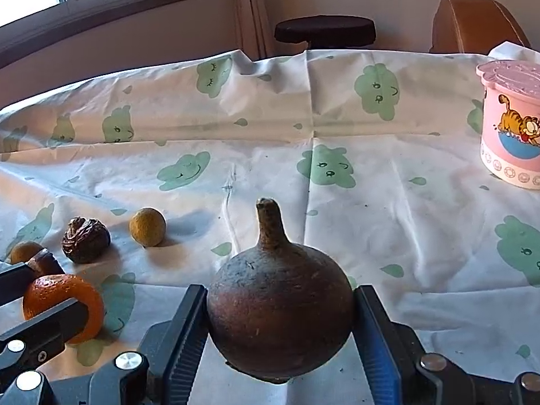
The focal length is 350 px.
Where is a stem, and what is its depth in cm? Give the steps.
Location: (272, 237)
Endpoints: (259, 199), (275, 248)
Size in pixels = √((275 - 259)² + (248 - 199)²) = 52 px
Physical size ≈ 1.6 cm
Depth = focal length · physical size / size in pixels = 350 · 1.6 / 52 = 10.8 cm
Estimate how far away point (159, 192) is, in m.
0.278
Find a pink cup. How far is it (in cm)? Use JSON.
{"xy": [533, 105], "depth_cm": 19.5}
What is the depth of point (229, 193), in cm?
26.3
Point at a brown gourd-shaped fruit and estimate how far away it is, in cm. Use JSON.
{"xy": [281, 302], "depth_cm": 9.5}
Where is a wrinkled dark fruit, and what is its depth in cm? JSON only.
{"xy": [84, 242], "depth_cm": 21.1}
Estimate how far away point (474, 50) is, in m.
0.930
